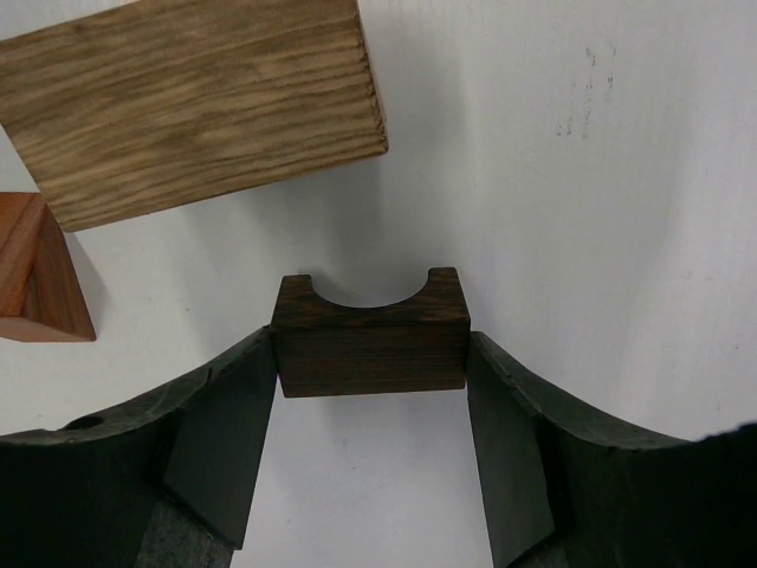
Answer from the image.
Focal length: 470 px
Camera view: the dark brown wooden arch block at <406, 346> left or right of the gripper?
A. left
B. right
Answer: B
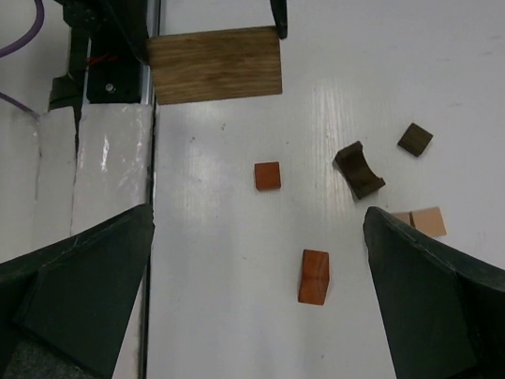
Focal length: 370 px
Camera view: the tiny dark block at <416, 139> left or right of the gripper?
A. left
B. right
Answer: B
